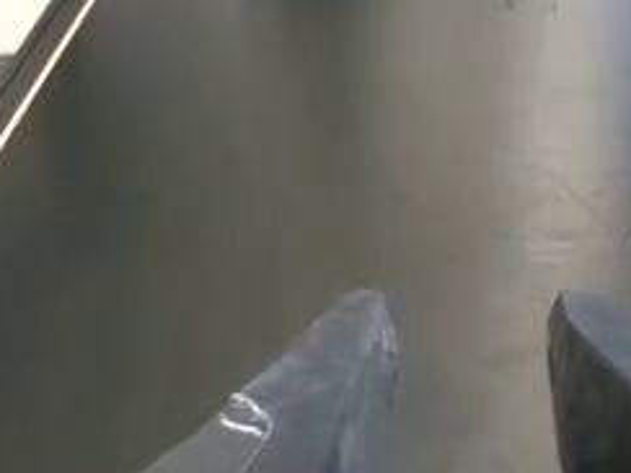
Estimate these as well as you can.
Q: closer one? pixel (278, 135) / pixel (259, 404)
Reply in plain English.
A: It looks like pixel (259, 404) is nearer.
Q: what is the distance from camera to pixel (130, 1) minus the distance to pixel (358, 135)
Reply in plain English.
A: Pixel (130, 1) is 3.8 inches farther back.
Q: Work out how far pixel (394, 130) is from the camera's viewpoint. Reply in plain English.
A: 11.6 inches, roughly.
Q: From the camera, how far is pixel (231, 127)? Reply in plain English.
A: Somewhere near 12.5 inches.
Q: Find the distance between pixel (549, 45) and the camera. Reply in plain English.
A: It's roughly 11.9 inches from the lens.
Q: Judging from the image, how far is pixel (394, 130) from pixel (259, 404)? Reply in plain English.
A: Roughly 8.9 inches in a straight line.
